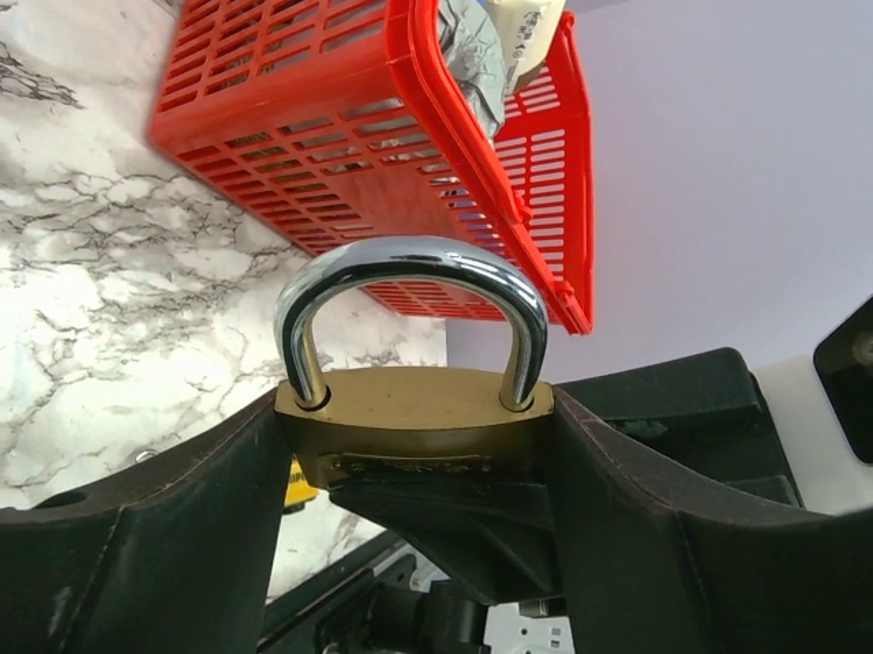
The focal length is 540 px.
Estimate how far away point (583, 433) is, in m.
0.108
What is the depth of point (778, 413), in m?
0.168
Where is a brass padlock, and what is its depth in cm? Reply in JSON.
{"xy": [359, 421], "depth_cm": 12.5}
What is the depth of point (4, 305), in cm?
28.9
